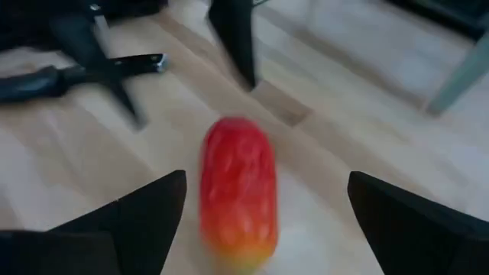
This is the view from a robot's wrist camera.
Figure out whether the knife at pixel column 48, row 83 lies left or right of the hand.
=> left
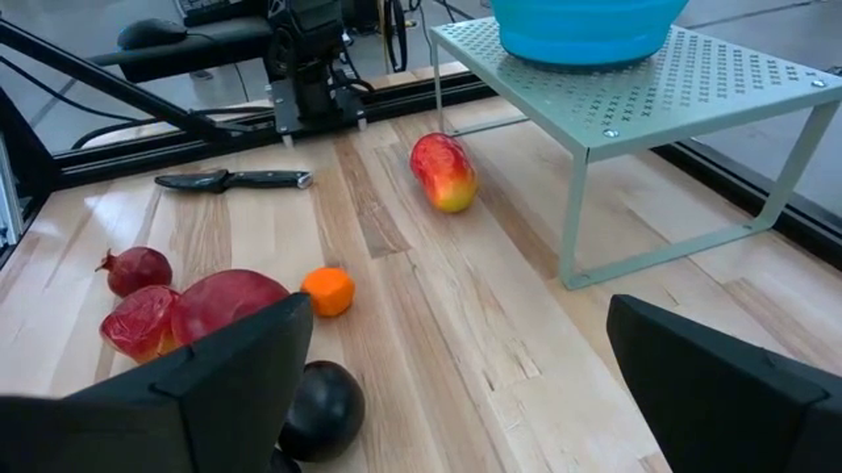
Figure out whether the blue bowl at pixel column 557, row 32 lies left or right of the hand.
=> right
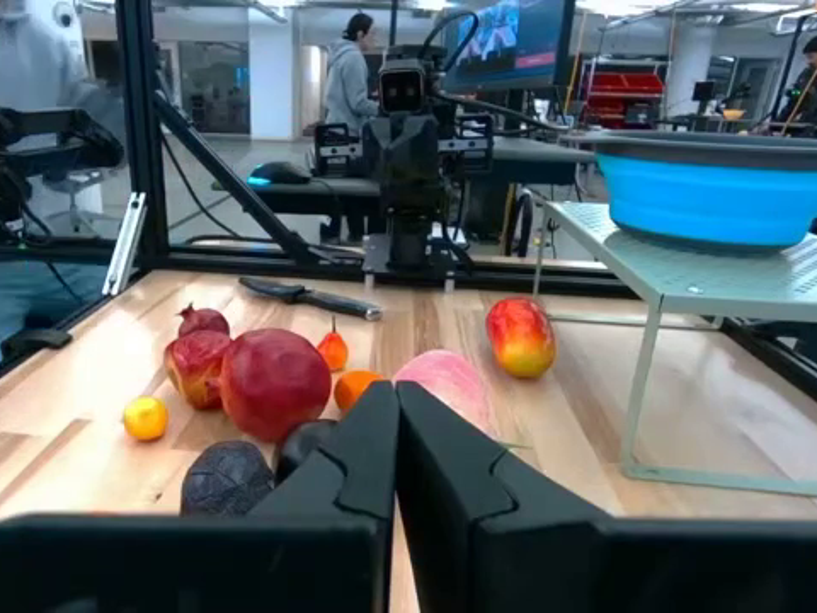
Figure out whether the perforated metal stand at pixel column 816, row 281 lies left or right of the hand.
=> right
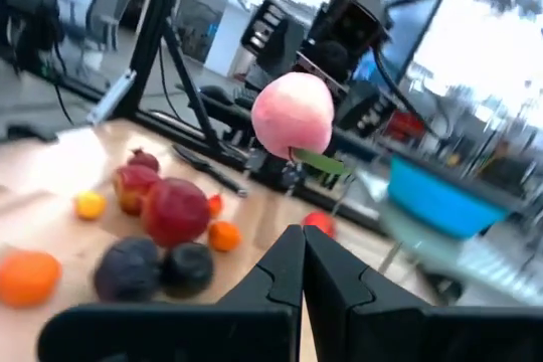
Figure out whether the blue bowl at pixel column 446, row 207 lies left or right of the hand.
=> right
